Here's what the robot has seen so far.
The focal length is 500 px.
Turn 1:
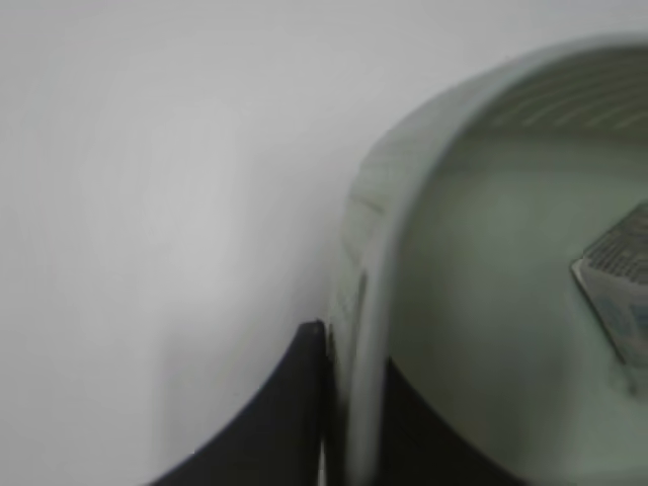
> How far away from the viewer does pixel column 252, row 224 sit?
About 17.9 cm
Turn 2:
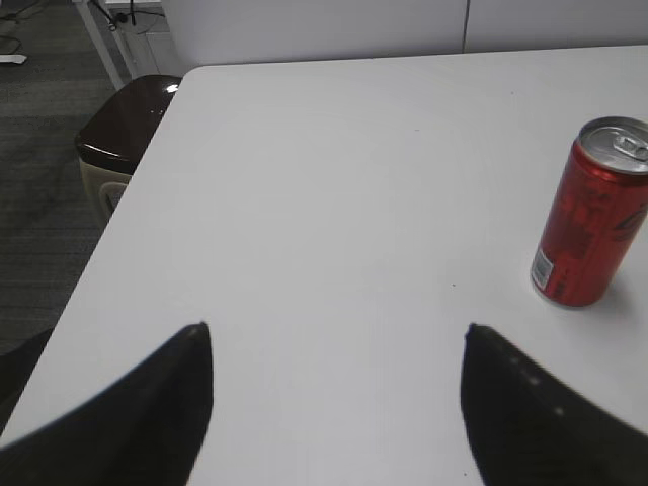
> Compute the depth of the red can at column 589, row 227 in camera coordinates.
About 32.5 cm
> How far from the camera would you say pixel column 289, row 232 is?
About 45.6 cm
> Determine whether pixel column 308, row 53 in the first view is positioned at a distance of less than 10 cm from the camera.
No
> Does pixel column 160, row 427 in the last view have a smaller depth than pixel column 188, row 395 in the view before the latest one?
Yes
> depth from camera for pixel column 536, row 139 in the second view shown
About 52.3 cm
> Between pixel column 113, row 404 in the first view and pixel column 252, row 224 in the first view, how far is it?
About 7.8 cm
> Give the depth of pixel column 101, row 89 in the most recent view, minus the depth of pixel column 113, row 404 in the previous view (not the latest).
171.1 cm
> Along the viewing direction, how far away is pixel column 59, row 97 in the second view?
About 186.8 cm
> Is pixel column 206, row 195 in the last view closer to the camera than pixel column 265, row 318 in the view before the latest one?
No
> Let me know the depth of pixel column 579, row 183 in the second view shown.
About 31.3 cm
